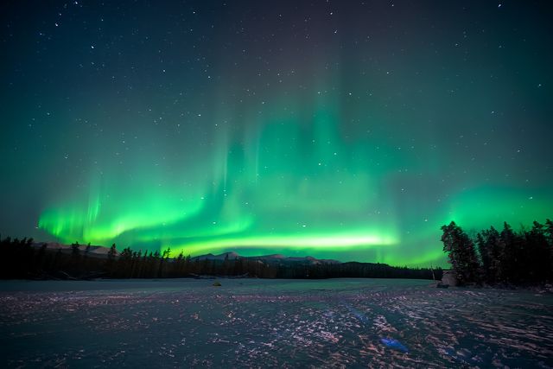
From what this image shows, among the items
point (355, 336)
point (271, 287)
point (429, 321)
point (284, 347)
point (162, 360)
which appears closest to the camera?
point (162, 360)

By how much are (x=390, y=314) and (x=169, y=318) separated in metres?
13.0

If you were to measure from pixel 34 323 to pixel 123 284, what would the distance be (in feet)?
151

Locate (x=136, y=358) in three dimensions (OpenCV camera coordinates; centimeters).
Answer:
(-416, 514, 707)

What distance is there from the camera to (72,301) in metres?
20.1

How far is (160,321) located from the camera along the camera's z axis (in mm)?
12562

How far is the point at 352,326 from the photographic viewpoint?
11438mm

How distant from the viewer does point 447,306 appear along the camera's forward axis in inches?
733

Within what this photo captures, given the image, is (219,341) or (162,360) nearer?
(162,360)

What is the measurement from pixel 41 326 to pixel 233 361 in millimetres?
10550

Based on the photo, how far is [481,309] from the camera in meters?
16.8

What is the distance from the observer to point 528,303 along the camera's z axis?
2050 centimetres

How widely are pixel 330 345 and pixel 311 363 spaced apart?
206 cm

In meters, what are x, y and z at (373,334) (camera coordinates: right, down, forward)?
(3.99, 6.17, 9.80)

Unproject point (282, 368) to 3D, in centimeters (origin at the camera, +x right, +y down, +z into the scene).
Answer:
(15, 482, 625)

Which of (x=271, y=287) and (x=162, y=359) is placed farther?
(x=271, y=287)

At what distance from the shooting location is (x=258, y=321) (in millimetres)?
12562

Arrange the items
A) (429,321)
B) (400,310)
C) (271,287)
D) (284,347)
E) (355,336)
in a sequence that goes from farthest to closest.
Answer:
(271,287) → (400,310) → (429,321) → (355,336) → (284,347)

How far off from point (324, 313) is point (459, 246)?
179ft

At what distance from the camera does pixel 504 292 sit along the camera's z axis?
35719 millimetres

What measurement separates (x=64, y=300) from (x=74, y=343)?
17.3 m

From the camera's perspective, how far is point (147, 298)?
23.1m
